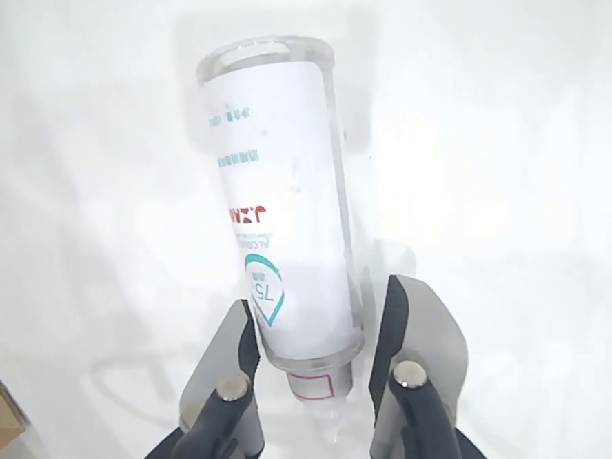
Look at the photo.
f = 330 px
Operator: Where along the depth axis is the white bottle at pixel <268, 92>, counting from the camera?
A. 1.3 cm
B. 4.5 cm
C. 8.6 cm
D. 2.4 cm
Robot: C
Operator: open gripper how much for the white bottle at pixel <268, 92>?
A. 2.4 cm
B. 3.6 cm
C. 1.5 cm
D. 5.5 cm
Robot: B
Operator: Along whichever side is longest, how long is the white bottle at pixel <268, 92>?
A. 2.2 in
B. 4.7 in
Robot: B
